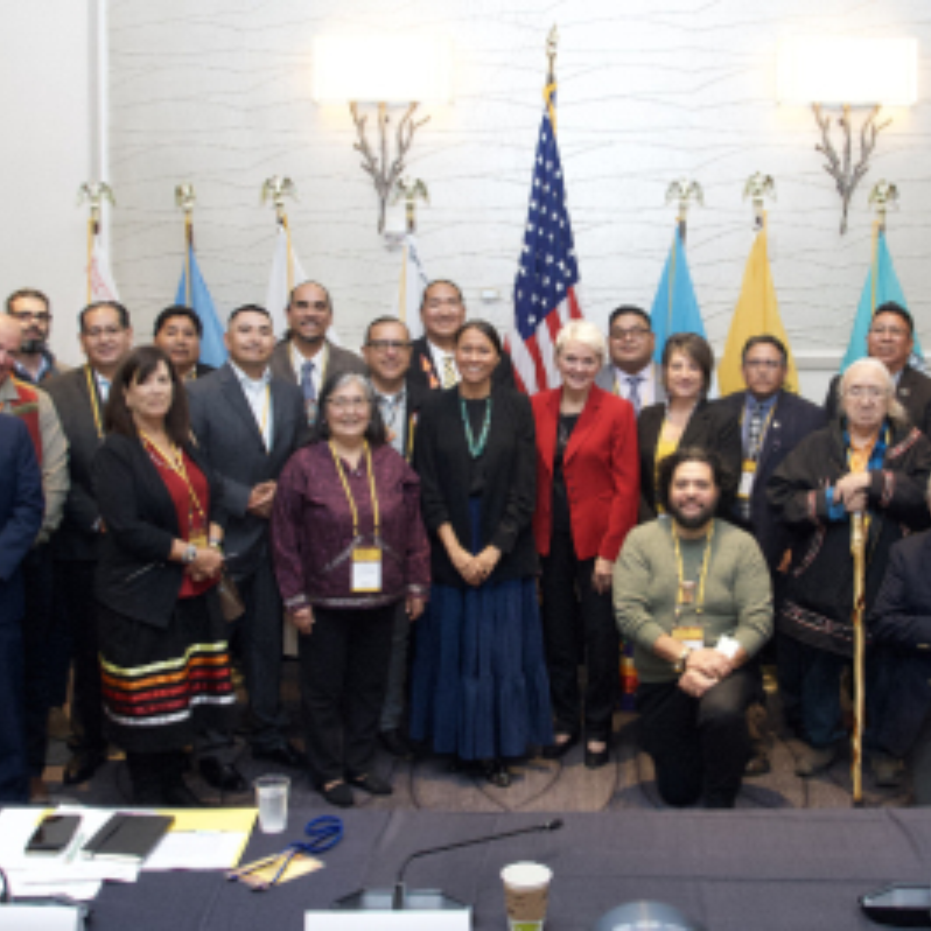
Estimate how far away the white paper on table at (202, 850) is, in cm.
185.6
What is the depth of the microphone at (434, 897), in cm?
163.5
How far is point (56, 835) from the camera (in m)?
1.85
